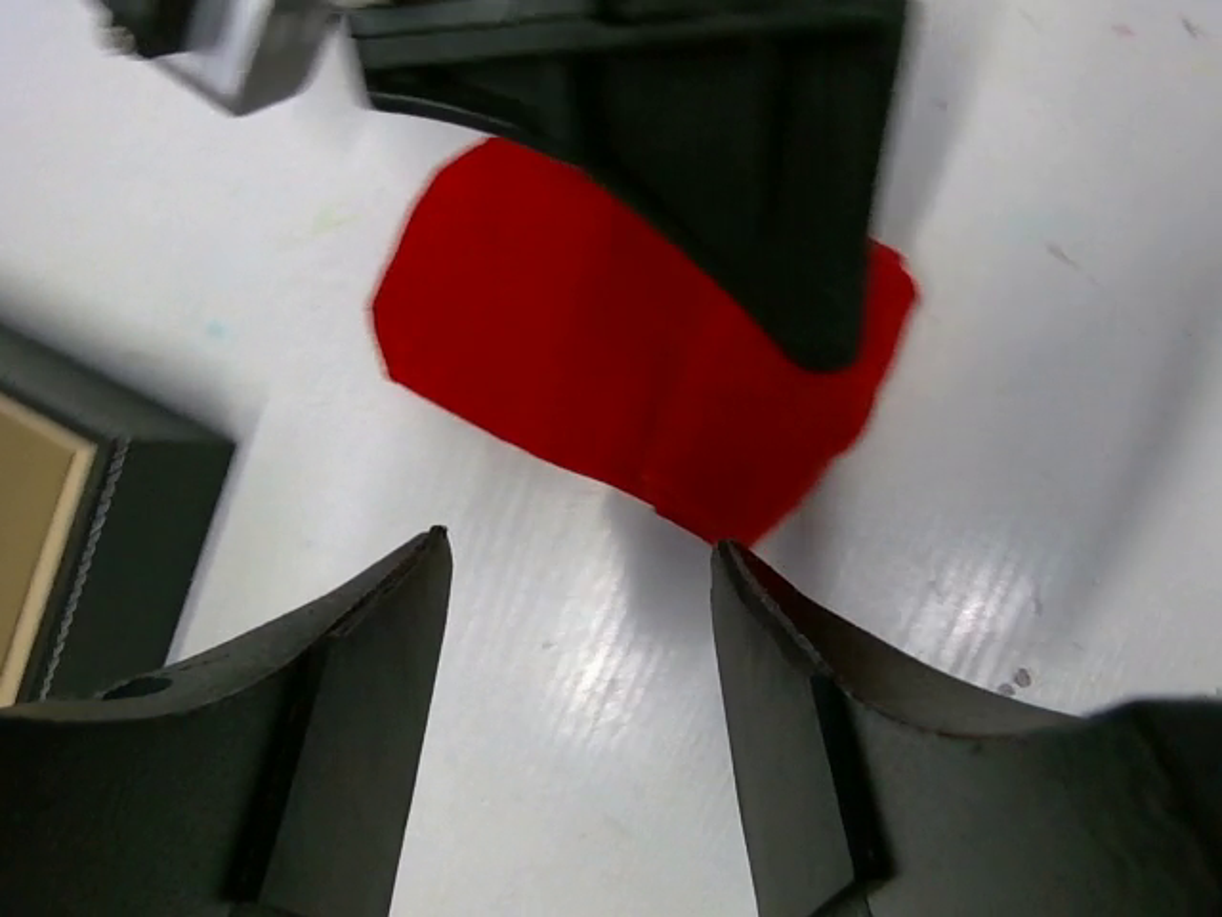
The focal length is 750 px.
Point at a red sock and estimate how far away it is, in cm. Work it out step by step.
Position in the image: (537, 310)
Endpoints: (404, 231), (865, 421)
Size in the image = √((865 − 404)² + (421 − 231)²) = 499 px
Actual size ≈ 14.7 cm
Depth = focal length × actual size ÷ size in the image = 750 × 14.7 ÷ 499 = 22.1 cm
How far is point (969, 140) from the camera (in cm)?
19.1
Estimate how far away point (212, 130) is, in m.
0.256
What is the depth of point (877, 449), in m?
0.198
